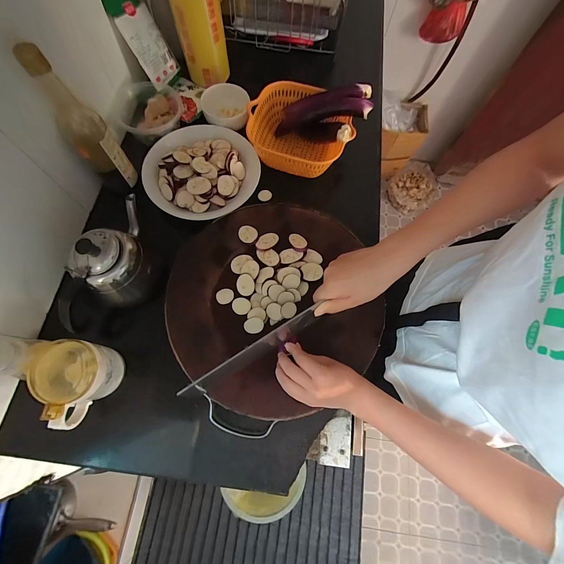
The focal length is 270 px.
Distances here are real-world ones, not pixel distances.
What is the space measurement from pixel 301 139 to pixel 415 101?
99.8cm

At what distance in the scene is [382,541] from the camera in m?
0.995

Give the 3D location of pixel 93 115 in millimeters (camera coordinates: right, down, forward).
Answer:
(-299, -264, 438)

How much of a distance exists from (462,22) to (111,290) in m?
1.358

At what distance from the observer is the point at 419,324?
40.9 centimetres

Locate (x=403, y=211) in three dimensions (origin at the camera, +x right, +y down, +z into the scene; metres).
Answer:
(0.647, -0.377, 1.454)

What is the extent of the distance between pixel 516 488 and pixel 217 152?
654mm

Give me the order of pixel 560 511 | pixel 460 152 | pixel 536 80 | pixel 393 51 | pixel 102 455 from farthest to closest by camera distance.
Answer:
pixel 460 152 > pixel 393 51 > pixel 536 80 > pixel 102 455 > pixel 560 511

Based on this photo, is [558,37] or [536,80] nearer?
[558,37]

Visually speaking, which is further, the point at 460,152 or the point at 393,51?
the point at 460,152

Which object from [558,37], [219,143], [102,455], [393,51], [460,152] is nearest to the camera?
[102,455]

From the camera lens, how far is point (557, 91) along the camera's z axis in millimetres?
1003

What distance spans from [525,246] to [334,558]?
1263 millimetres

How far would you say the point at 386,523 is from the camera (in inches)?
40.01

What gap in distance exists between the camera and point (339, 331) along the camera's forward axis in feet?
1.455

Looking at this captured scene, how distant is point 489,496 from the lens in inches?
10.73

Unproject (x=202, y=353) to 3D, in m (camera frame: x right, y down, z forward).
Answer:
(-0.126, 0.115, 0.436)

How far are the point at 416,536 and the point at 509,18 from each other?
192.3 cm

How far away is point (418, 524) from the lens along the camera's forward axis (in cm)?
101.5

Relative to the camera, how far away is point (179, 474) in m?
0.404

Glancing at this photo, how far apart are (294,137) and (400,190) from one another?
1.038m

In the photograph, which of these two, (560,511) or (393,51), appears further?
(393,51)

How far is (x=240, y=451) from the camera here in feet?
1.388
